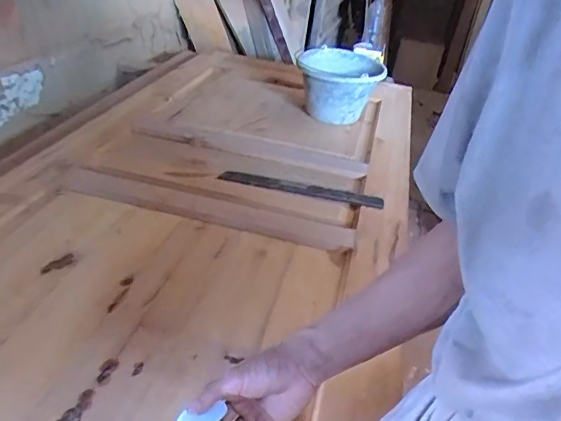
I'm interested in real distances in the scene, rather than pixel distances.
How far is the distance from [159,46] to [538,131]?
2.19m

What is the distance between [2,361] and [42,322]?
78mm

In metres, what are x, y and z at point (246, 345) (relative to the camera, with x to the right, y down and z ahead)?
(-0.049, 0.196, 0.681)

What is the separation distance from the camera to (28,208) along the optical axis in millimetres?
898

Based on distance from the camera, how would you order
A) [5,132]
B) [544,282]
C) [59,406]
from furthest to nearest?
[5,132] → [59,406] → [544,282]

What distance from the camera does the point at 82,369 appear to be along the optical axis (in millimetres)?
602

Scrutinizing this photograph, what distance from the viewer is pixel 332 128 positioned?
4.642 feet

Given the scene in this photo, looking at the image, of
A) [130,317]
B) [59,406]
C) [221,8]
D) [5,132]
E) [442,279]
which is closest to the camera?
[442,279]

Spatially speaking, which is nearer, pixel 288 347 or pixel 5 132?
pixel 288 347

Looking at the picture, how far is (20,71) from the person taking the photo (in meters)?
1.38

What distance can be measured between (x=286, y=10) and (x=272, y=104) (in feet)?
3.79

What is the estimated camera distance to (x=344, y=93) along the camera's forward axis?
1.33 m

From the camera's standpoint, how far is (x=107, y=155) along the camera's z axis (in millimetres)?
1121

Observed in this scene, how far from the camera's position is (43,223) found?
866 millimetres

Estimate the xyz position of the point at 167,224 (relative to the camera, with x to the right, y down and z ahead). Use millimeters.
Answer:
(-215, 27, 894)

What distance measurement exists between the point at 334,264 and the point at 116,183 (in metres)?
0.49

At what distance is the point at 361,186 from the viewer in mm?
1111

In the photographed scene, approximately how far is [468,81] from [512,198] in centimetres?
9.8

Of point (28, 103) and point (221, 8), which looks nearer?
point (28, 103)

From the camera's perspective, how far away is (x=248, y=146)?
4.081 ft

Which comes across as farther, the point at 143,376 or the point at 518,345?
the point at 143,376

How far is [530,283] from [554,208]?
51mm

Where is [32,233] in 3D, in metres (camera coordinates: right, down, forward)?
(-0.440, 0.041, 0.832)
